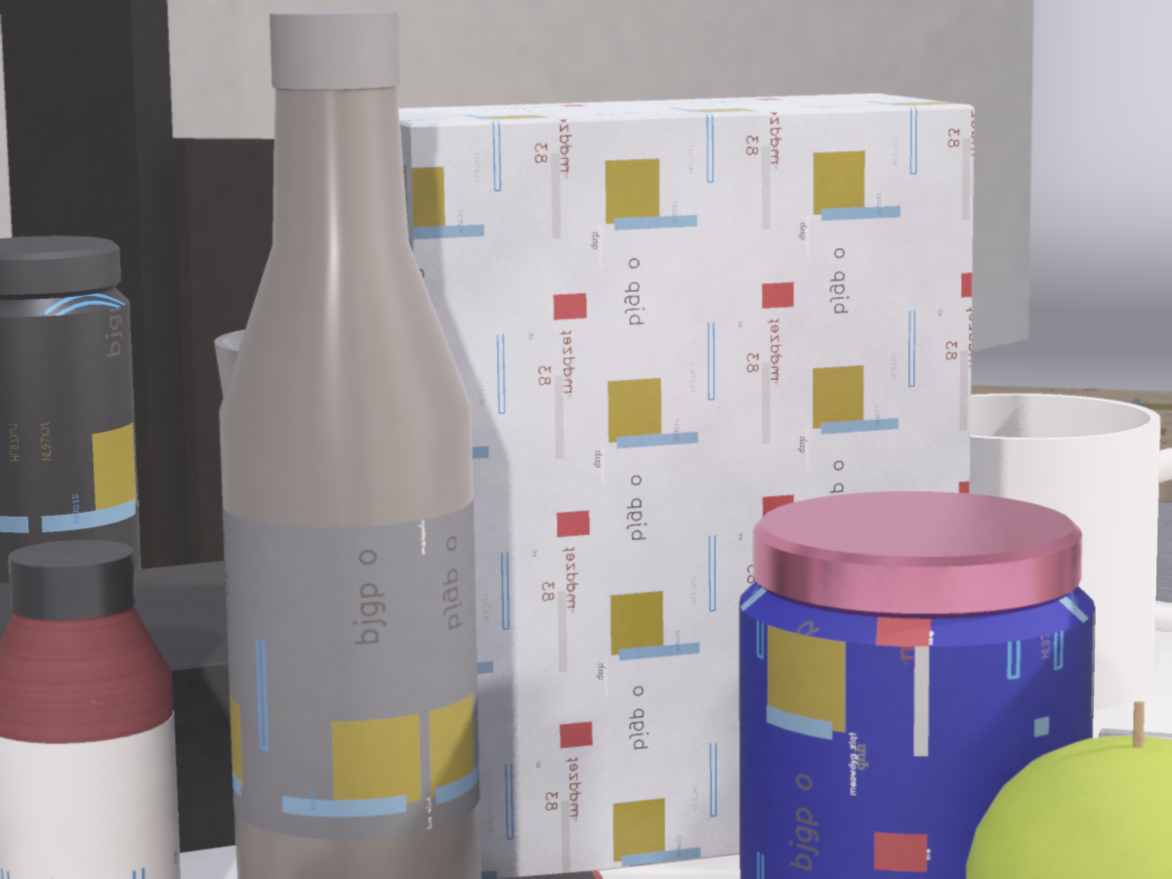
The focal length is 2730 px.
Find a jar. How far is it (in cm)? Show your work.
Position in the image: (902, 677)
Edges: (739, 685), (1093, 685)
Size in the image = 1093 - 739 = 354 px
Actual size ≈ 8.5 cm
Depth = focal length × actual size / size in the image = 2730 × 8.5 / 354 = 65.6 cm
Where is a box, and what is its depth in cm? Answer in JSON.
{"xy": [673, 415], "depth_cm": 72.0}
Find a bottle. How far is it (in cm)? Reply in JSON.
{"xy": [84, 722], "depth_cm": 65.0}
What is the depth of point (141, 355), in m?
2.740
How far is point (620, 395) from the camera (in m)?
0.714
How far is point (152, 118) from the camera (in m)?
2.735
